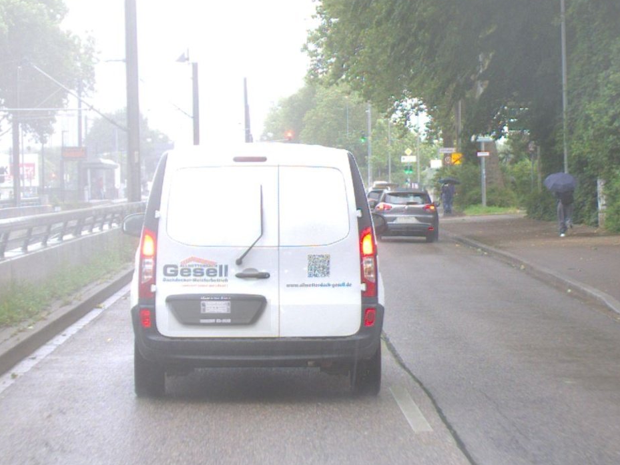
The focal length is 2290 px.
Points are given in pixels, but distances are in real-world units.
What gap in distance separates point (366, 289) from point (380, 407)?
82 centimetres

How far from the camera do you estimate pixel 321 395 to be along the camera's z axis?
15011mm

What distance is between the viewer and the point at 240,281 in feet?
49.2

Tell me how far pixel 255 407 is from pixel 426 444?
2.39 m

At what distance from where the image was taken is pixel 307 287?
15.0 meters

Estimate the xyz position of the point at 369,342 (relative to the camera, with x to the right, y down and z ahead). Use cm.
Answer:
(39, 72, 1503)

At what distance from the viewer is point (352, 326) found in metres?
15.0

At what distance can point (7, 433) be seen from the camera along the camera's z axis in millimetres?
14531

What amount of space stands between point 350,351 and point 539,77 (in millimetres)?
62722

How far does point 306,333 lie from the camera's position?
15.0m

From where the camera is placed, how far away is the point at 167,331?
15055 millimetres

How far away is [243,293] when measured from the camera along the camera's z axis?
1501 cm

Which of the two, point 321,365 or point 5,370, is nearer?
point 321,365

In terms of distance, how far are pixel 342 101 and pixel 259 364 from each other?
180cm

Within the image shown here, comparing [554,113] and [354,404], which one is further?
[554,113]

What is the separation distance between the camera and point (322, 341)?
15.0 meters

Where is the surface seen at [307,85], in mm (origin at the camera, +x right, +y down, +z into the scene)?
(-12, -957, 14933)

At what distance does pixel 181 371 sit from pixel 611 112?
4708cm

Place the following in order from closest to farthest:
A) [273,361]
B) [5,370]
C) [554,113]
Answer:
[273,361]
[5,370]
[554,113]

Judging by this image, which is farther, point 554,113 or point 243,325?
point 554,113

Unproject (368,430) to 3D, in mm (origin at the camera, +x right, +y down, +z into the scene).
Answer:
(368, 1227, 14284)

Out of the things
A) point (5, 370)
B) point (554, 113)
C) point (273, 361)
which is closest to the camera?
point (273, 361)

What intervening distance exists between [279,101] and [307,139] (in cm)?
32
